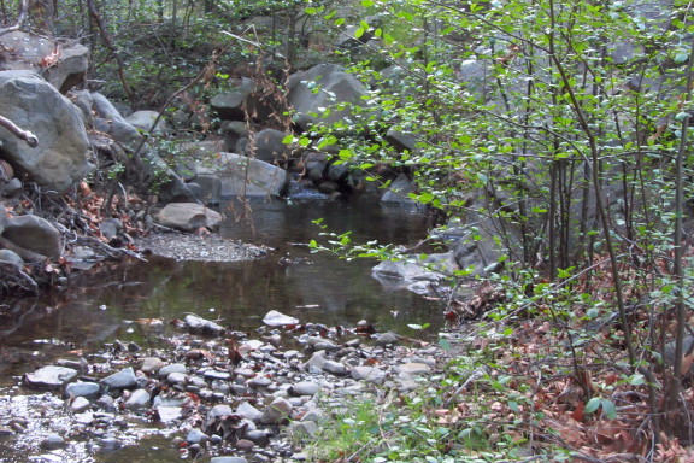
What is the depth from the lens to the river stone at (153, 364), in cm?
585.2
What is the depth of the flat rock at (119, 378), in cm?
546.9
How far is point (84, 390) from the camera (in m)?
5.281
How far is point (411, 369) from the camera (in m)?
5.742
